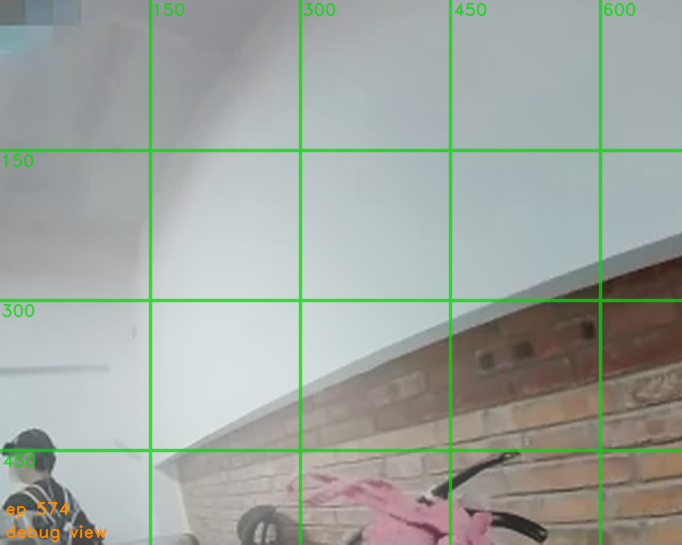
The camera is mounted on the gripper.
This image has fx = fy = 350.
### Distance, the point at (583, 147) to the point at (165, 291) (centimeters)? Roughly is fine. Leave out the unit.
189

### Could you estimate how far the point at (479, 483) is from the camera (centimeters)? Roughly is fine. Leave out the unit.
54

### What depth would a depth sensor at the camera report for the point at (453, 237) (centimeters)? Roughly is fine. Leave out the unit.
54

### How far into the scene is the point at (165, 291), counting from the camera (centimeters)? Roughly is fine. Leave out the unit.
186

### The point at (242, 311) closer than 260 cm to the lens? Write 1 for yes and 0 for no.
1

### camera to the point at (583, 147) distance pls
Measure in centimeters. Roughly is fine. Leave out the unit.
41

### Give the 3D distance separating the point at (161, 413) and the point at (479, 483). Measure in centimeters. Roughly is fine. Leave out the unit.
180

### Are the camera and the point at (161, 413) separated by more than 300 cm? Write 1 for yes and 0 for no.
0

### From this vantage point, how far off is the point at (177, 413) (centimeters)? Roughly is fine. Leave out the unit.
154

